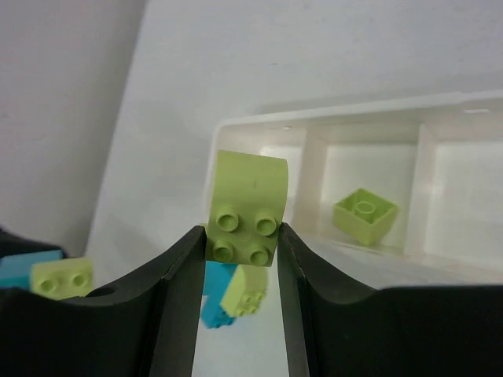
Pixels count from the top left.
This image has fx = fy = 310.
Looking at the picture, what's the actual width of the green brick @ (364, 215)? Answer: 1.6 inches
Which one is closer up, the green brick @ (364, 215) or the pale yellow-green lego @ (61, 279)? Answer: the pale yellow-green lego
